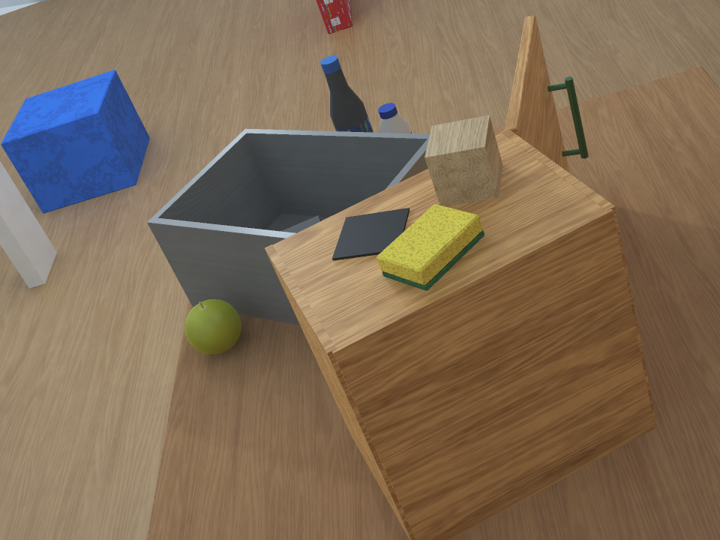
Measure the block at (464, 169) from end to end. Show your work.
True size ≈ 8.5 cm
Endpoints: (456, 121), (471, 202)
Size in pixels = √((471 - 456)² + (202 - 121)²) = 82 px
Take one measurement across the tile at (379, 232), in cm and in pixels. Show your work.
True size ≈ 7.1 cm
Endpoints: (338, 239), (404, 229)
Size in pixels = √((404 - 338)² + (239 - 229)²) = 67 px
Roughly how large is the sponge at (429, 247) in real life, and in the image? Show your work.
True size ≈ 9.6 cm
Endpoints: (394, 280), (468, 212)
Size in pixels = √((468 - 394)² + (280 - 212)²) = 100 px
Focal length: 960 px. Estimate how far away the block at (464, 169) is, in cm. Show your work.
Distance from the camera = focal length · true size / size in pixels = 960 · 8.5 / 82 = 99.5 cm
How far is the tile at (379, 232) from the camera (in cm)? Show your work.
Distance from the camera = focal length · true size / size in pixels = 960 · 7.1 / 67 = 101.7 cm
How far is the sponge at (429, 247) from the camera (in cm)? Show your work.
Distance from the camera = focal length · true size / size in pixels = 960 · 9.6 / 100 = 92.2 cm
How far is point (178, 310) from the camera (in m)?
2.717
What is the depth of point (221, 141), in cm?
350.3
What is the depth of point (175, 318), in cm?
268.7
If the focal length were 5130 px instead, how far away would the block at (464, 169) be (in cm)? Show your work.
Distance from the camera = focal length · true size / size in pixels = 5130 · 8.5 / 82 = 531.8 cm
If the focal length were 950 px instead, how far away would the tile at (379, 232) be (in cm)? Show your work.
Distance from the camera = focal length · true size / size in pixels = 950 · 7.1 / 67 = 100.7 cm
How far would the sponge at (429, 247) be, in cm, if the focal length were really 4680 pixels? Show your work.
Distance from the camera = focal length · true size / size in pixels = 4680 · 9.6 / 100 = 449.3 cm
